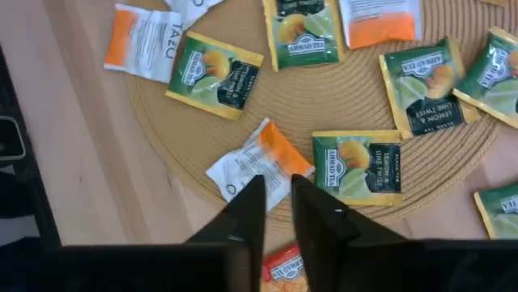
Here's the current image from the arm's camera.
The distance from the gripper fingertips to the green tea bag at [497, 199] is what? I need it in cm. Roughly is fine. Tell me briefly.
22cm.

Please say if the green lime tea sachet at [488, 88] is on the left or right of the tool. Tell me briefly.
Confirmed: right.

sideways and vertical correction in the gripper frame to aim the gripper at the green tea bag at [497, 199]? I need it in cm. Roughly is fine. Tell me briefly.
The gripper should go 19cm right and 7cm down.

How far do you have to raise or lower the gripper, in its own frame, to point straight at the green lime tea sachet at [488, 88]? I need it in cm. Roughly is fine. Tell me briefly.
2cm up in the tool frame.

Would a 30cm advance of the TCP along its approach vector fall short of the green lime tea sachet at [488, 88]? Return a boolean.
False

